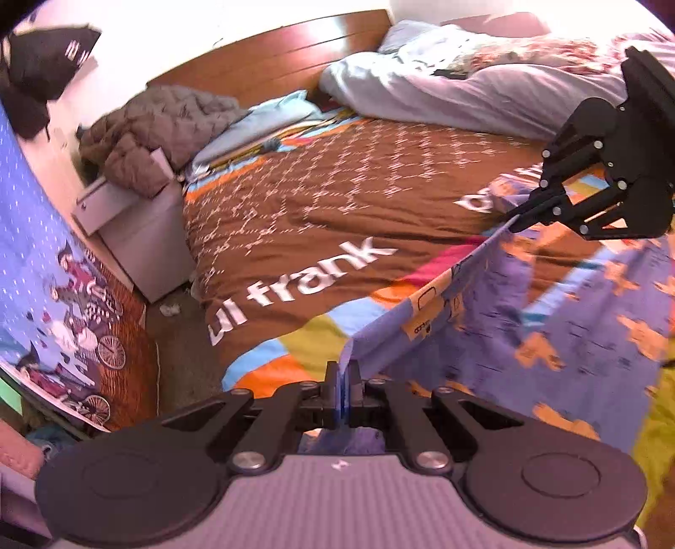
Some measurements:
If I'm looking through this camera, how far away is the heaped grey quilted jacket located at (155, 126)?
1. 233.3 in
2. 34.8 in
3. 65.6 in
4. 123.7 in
2
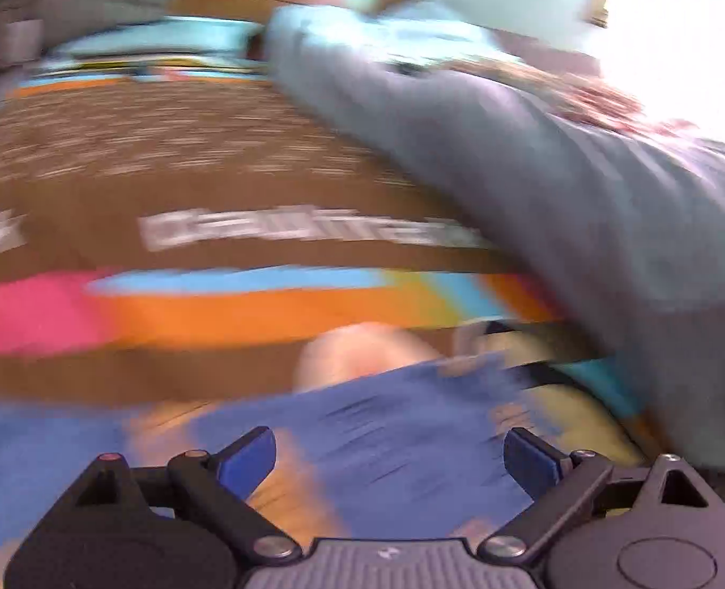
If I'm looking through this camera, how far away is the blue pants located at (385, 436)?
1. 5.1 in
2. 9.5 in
2
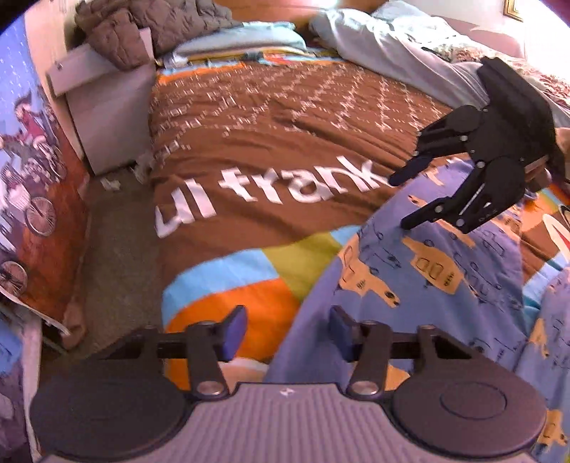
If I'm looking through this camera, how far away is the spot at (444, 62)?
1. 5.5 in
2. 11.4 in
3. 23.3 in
3
